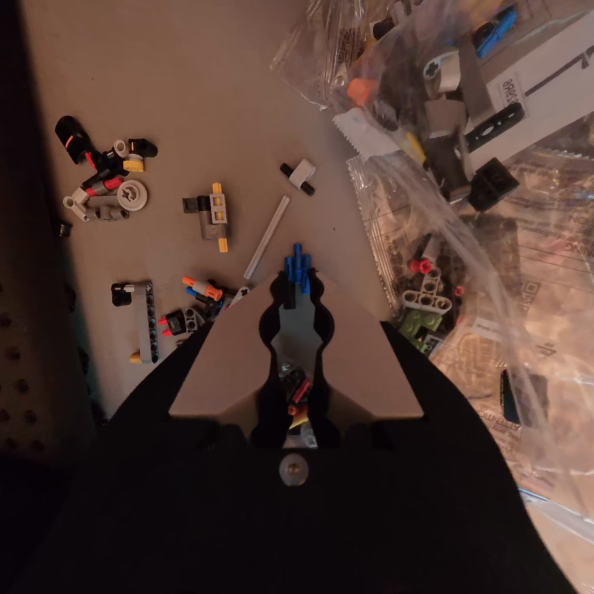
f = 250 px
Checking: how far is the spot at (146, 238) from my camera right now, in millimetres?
Approx. 165 millimetres
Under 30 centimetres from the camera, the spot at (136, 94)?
Yes
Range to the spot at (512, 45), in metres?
Approx. 0.106 metres
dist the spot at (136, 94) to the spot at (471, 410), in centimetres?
Approx. 22.8 centimetres
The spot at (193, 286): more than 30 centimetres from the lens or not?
No
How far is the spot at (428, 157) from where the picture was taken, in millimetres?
Approx. 115 millimetres
